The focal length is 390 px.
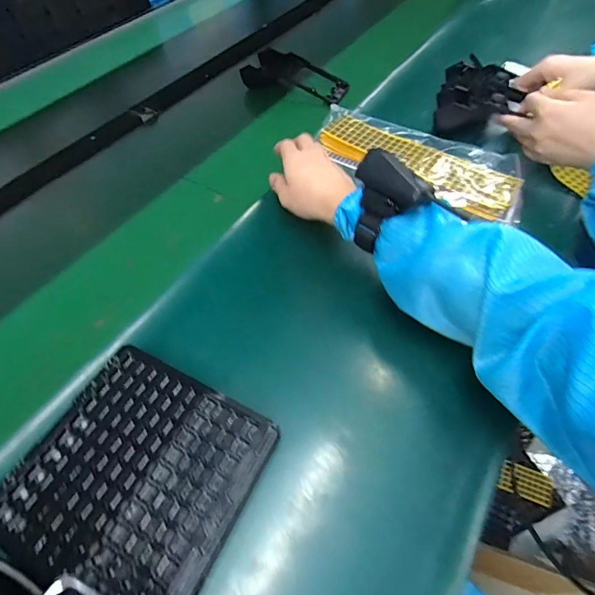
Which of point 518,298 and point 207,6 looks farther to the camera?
point 207,6

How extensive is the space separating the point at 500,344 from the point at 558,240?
0.27 meters

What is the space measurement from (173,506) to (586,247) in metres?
0.51

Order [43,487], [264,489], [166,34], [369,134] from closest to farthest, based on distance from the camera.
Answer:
1. [43,487]
2. [264,489]
3. [369,134]
4. [166,34]

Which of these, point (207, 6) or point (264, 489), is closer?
point (264, 489)

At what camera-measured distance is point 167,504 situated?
0.29 m

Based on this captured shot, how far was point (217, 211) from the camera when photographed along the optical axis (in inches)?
22.46

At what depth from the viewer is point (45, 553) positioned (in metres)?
0.27

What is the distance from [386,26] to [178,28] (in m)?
0.57

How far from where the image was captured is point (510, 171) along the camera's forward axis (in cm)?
50.6

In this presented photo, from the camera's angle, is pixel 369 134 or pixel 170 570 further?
pixel 369 134

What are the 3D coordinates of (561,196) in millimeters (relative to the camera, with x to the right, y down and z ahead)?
(335, -127, 498)

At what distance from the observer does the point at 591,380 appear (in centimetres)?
23.3

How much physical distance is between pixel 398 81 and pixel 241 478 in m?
0.62

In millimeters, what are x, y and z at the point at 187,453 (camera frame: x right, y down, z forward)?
(-85, 121, 305)

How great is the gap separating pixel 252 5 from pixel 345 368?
3.988 ft

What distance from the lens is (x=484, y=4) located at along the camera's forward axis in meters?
0.88

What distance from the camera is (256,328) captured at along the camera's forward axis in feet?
1.33

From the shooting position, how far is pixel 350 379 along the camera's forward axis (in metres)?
0.39

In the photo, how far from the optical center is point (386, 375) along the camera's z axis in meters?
0.38

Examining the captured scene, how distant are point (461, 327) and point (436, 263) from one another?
6.1 centimetres

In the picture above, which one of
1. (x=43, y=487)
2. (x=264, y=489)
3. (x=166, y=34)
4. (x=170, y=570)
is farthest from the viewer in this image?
(x=166, y=34)

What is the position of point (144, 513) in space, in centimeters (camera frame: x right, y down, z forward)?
(-11.0, 15.5, 28.3)
